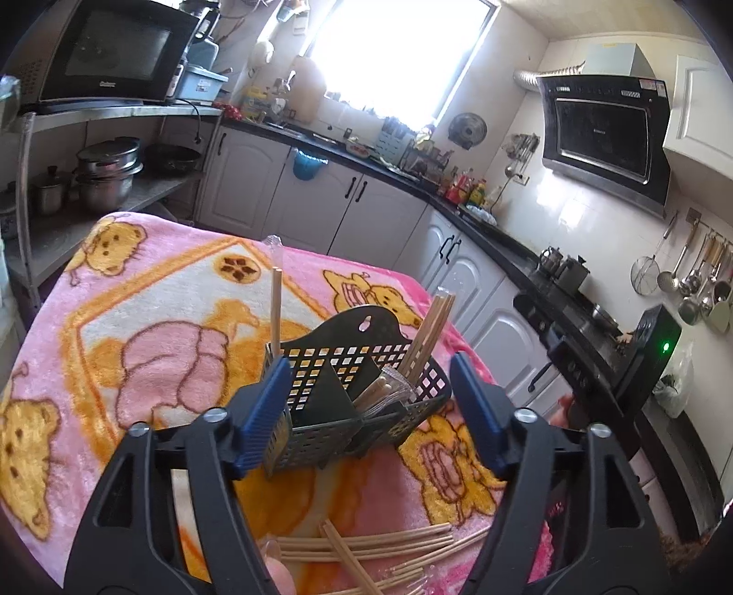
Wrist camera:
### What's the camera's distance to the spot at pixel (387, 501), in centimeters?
It's roughly 24.3 cm from the lens.

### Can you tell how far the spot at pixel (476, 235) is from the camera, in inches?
The depth is 40.8 in.

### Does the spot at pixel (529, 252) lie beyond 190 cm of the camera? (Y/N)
N

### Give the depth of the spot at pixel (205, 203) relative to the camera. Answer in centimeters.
I'd estimate 136.1 cm.

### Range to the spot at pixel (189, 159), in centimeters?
The depth is 104.6 cm.

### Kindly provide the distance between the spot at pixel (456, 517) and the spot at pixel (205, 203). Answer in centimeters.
It comes to 169.6 cm.

